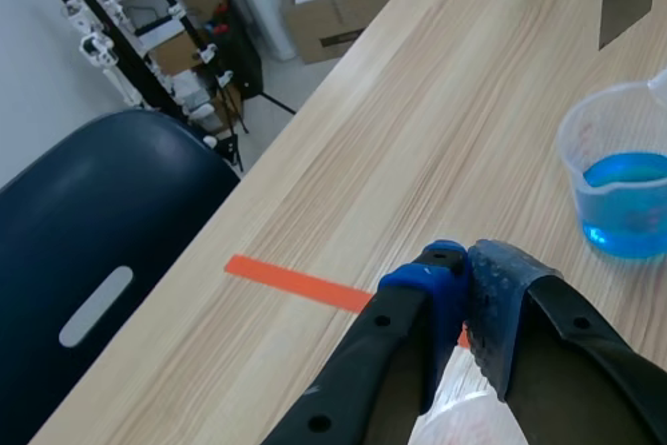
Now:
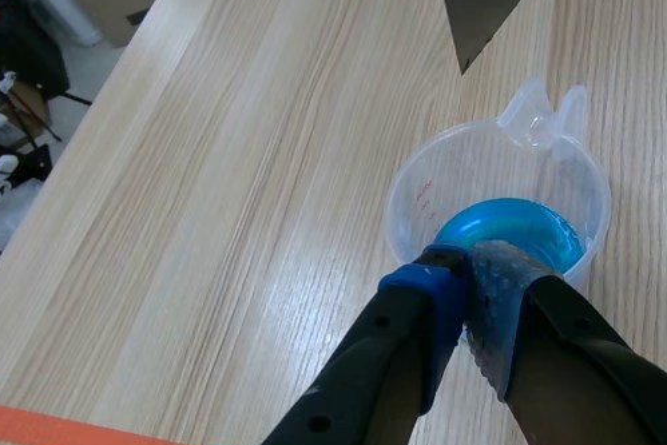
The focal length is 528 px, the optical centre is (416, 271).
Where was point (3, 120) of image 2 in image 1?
[210, 110]
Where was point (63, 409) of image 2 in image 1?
[289, 263]
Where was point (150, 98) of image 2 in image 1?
[370, 75]
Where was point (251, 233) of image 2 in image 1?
[438, 168]
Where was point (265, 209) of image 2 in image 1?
[451, 154]
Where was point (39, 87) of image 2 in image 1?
[245, 86]
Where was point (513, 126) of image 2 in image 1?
[660, 89]
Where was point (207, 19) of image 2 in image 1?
[420, 25]
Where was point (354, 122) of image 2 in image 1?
[528, 102]
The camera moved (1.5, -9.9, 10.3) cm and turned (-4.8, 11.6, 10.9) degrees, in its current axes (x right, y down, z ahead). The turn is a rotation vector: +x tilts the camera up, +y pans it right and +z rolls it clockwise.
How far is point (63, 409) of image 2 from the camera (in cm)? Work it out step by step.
Same point in image 1: (289, 263)
Lens distortion: small
With the camera's turn undone = (289, 263) rotated by (4.8, -11.6, -10.9) degrees = (165, 253)
Disparity in y = 253 - 409 = -156 px
Pixels from centre = 253 - 271 = -18 px
Depth = (focal length * move down - pixels from centre * move ahead) / disparity = (528 * (-9.9) - (-18) * 10.3) / (-156) = (-5227.2 - (-185.4)) / (-156) = -5041.8 / (-156) = 32.3 cm
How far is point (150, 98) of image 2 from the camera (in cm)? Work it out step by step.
Same point in image 1: (370, 75)
Lens distortion: small
With the camera's turn undone = (370, 75) rotated by (4.8, -11.6, -10.9) degrees = (211, 36)
Disparity in y = 36 - 98 = -62 px
Pixels from centre = 36 - 271 = -235 px
Depth = (focal length * move down - pixels from centre * move ahead) / disparity = (528 * (-9.9) - (-235) * 10.3) / (-62) = (-5227.2 - (-2420.5)) / (-62) = -2806.7 / (-62) = 45.3 cm
